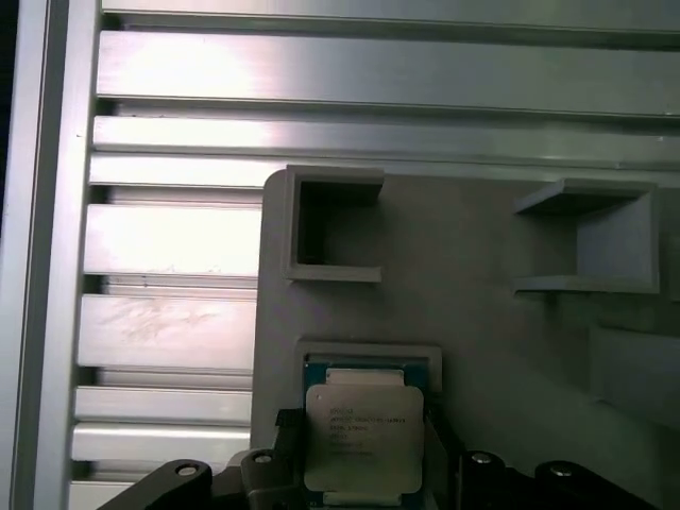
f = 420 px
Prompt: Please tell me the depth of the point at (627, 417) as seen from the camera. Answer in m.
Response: 0.175m

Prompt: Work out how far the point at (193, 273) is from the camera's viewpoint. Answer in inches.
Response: 7.3in

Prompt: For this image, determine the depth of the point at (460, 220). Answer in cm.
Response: 17.9cm

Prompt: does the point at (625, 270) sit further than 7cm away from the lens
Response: yes

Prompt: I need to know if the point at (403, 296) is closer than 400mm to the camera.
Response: yes

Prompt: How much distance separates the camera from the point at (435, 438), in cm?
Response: 13.4cm

